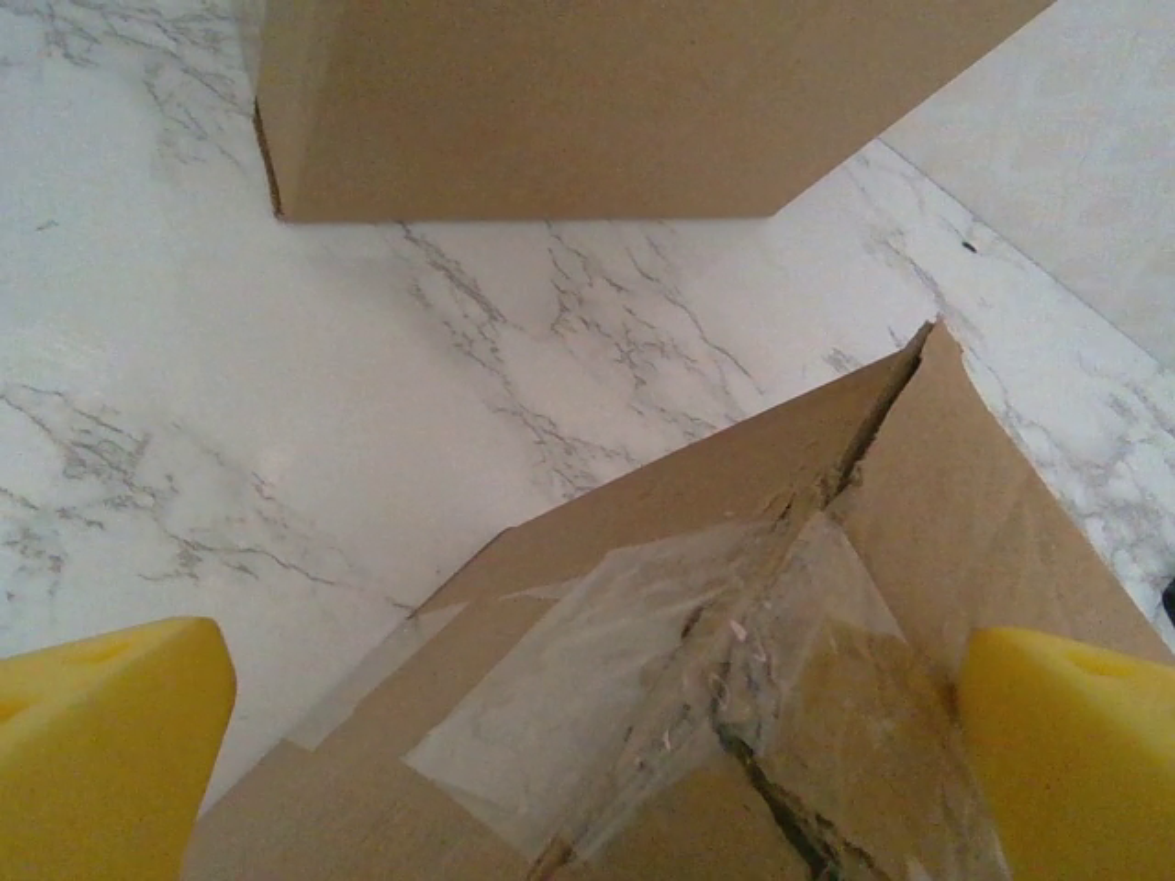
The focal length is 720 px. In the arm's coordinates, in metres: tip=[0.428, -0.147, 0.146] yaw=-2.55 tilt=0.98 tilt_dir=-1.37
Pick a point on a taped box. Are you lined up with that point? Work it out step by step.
Taped box: at (687, 674)
Spot straight below the gripper: (592, 661)
Offset right in the image ~ -0.004 m
Offset up in the image ~ -0.002 m
Image right, in the arm's axes = (cos(yaw), sin(yaw)) = (cos(-2.55), sin(-2.55)) = (-0.830, -0.558)
Image up, in the arm's axes = (-sin(yaw), cos(yaw)) = (0.558, -0.830)
Move = offset right * image right + offset up * image up = -0.004 * (-0.830, -0.558) + (-0.002) * (0.558, -0.830) = (0.002, 0.004) m
New position = tip + move = (0.428, -0.147) + (0.002, 0.004) = (0.430, -0.143) m
Length of the move = sqrt(0.002**2 + 0.004**2) = 0.004 m
Lined up (within 0.02 m)? 0.004 < 0.02, so yes
